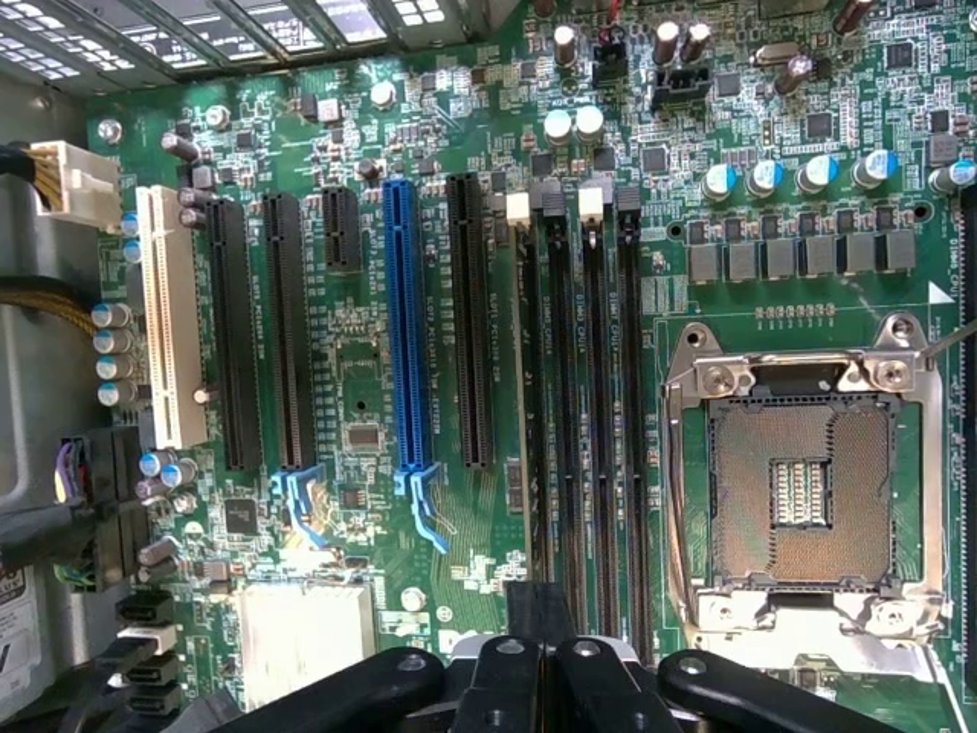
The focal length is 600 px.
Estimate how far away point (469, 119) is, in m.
0.188
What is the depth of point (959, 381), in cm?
16.8
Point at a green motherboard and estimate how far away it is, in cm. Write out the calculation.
Location: (565, 304)
Edge pixels: (203, 365), (964, 365)
Size in the image = 964 − 203 = 761 px
Physical size ≈ 23.7 cm
Depth = focal length × physical size / size in the image = 600 × 23.7 / 761 = 18.7 cm
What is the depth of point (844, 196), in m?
0.171
